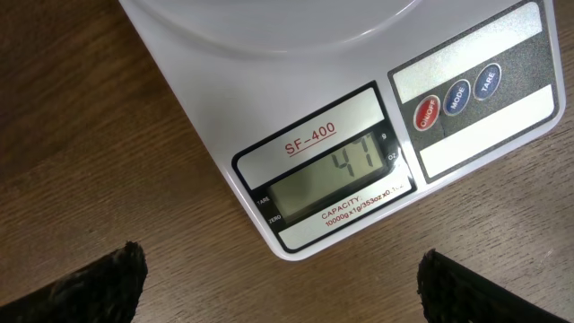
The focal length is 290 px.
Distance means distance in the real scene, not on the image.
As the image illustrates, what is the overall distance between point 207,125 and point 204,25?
37 millimetres

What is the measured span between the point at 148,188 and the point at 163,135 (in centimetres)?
2.8

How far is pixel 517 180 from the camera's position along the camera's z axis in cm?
15.6

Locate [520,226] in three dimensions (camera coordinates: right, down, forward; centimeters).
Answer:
(13.0, 3.6, 16.1)

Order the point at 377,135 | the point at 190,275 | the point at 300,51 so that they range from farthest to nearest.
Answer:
the point at 190,275 → the point at 377,135 → the point at 300,51

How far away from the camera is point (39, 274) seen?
0.15 meters

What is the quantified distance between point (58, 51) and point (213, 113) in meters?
0.08

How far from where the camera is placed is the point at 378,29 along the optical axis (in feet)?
0.33

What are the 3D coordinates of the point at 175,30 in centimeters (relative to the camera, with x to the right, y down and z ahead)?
(-4.0, -4.7, 10.4)

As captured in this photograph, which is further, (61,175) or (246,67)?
(61,175)

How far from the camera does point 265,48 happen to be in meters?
0.10

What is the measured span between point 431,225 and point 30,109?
0.680ft

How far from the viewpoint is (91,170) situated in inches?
5.51

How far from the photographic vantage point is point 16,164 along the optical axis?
13.7 centimetres

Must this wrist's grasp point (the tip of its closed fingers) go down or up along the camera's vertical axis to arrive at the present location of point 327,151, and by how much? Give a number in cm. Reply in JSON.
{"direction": "up", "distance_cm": 3.8}

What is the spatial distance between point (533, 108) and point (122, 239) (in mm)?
207

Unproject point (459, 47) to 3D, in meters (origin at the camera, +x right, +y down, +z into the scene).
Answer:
(0.070, -0.047, 0.118)

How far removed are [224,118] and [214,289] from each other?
9.6 centimetres

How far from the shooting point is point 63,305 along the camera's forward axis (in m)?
0.06

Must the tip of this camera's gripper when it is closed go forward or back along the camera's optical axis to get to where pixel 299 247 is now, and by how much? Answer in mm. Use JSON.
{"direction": "forward", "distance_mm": 42}

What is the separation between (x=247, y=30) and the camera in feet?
0.32

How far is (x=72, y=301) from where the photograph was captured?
6.4 centimetres

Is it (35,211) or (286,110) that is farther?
(35,211)

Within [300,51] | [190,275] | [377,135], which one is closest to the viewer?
[300,51]

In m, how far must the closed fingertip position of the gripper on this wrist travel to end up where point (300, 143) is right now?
0.05

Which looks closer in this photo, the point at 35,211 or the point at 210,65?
the point at 210,65

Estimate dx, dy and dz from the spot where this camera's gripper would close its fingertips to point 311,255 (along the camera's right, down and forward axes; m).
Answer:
(0.013, 0.012, 0.046)
